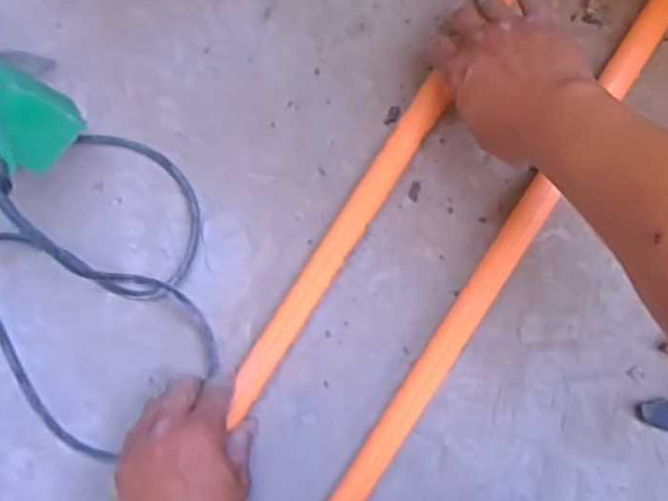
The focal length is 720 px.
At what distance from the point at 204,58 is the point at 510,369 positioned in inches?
14.49

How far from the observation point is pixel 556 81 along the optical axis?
41.5cm

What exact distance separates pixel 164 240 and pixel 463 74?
0.982 feet

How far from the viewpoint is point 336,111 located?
60.9cm

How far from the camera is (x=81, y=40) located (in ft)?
2.14

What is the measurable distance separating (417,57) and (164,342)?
0.32 metres

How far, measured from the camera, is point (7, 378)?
0.66 metres

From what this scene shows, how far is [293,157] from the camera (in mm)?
617

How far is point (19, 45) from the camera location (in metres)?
0.66

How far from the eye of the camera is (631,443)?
54.6 cm

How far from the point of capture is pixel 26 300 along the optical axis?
0.66m

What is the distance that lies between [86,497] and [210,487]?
171 mm

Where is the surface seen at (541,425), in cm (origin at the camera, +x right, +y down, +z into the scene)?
(16.9, 14.0, 56.8)

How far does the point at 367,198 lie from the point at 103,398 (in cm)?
28.1

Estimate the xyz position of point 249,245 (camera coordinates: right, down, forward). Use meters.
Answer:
(-0.066, -0.006, 0.620)

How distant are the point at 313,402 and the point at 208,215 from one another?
0.18 m

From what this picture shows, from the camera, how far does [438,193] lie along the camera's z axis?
0.58 m

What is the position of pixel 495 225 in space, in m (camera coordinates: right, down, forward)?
(0.136, -0.022, 0.580)
